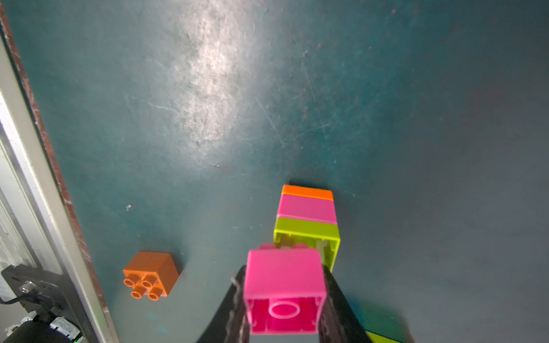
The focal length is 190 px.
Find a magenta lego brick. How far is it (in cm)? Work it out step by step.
Pixel: (296, 207)
Edge pixels: (279, 205), (335, 212)
Apparent size = sqrt((335 - 279)^2 + (212 - 205)^2) = 56 px
Physical size: about 3.3 cm
Depth = focal length * physical size / apparent size = 190 * 3.3 / 56 = 11.2 cm
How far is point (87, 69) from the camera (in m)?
0.117
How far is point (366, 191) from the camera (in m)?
0.131
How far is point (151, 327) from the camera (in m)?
0.250
